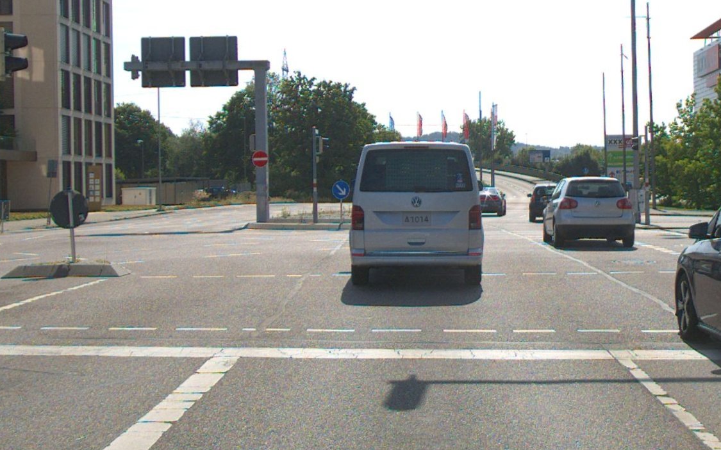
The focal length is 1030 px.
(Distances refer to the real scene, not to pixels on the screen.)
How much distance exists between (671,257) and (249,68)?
23654mm

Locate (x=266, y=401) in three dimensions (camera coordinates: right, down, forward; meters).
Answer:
(-0.62, 1.14, 7.14)

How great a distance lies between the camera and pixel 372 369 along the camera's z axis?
27.3 ft

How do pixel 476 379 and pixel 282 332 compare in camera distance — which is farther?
pixel 282 332

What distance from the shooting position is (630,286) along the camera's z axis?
46.2 feet

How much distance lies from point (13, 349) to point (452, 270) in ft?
19.6

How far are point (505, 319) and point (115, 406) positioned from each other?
5048 millimetres

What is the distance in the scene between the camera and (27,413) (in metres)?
6.95

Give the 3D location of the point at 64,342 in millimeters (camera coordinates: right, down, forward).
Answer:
(-2668, 1014, 9730)

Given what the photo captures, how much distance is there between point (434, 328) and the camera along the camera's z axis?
10488 millimetres

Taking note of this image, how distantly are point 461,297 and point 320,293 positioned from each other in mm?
1836

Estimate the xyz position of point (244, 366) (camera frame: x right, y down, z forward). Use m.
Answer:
(-0.93, 1.09, 8.59)

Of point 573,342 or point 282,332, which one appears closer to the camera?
point 573,342

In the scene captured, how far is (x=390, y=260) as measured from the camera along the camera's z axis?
1342 centimetres

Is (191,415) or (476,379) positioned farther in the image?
(476,379)

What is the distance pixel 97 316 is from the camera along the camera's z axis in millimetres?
11422

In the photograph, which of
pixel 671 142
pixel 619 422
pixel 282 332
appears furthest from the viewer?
pixel 671 142

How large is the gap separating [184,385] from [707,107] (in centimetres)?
5683

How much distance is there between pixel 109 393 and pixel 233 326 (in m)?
3.38

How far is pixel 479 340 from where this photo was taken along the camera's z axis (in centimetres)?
971

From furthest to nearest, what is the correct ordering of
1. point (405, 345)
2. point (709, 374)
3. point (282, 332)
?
point (282, 332) → point (405, 345) → point (709, 374)

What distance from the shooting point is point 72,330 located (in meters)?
10.5

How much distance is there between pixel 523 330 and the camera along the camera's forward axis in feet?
33.6
